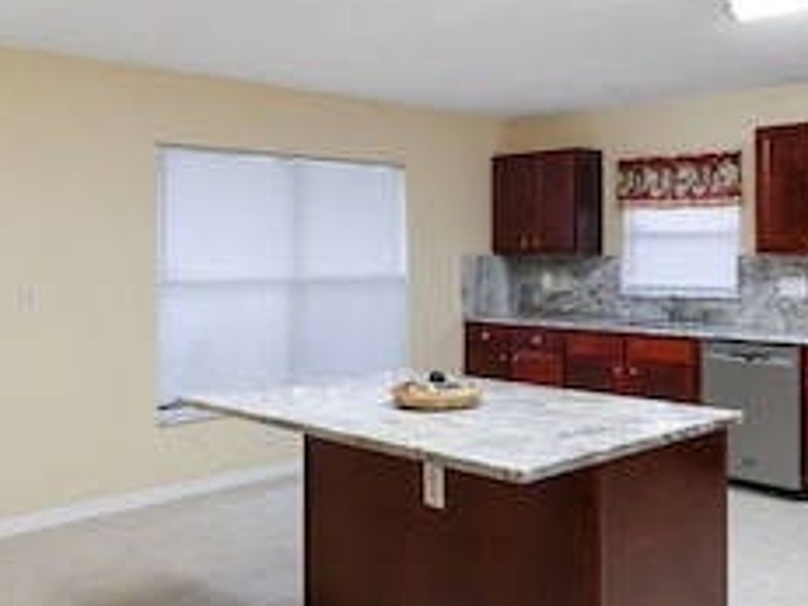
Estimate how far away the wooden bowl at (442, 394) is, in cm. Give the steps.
Opposite edges: (390, 396), (482, 396)
Physical size ≈ 27.7 cm
Apparent size = 482 − 390 = 92 px
Focal length ≈ 950 px
Depth = focal length × physical size / apparent size = 950 × 27.7 / 92 = 286.0 cm
